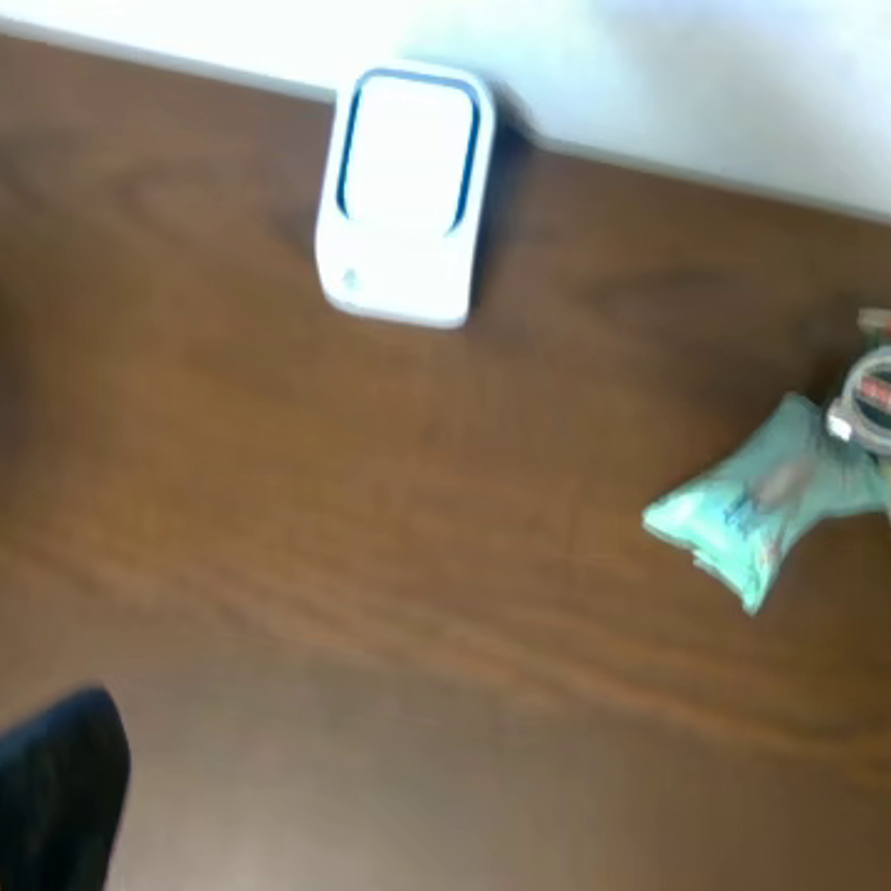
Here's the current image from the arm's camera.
how far left or right do the fingers have to go to be in line with the blue-green packet at [800, 478]
right 6.1 inches
I need the approach-axis distance from the fingertips to the blue-green packet at [800, 478].
12.7 inches
